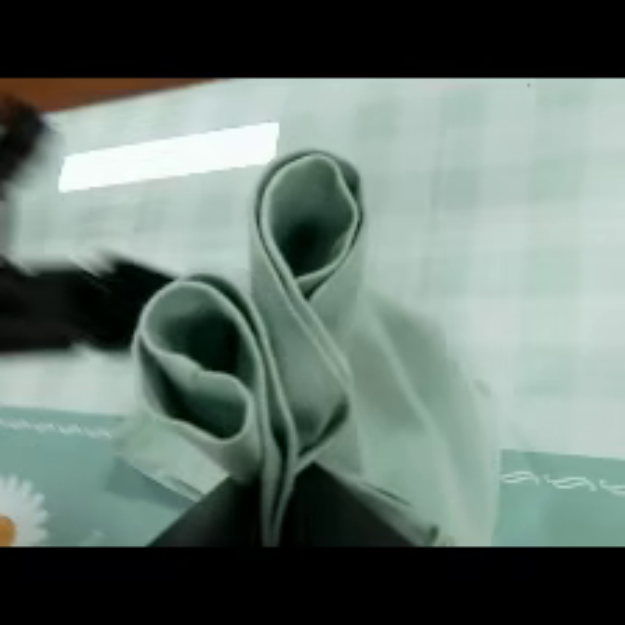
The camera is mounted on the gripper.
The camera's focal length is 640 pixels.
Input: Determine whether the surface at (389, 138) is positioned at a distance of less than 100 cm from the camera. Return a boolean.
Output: True
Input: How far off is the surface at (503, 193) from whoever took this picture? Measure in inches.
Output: 20.5
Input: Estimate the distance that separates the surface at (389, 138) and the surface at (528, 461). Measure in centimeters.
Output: 30.8
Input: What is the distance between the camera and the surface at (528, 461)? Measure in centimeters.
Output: 45.5
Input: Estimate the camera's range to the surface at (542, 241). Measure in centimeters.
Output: 49.6
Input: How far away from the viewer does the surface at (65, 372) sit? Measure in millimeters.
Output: 671
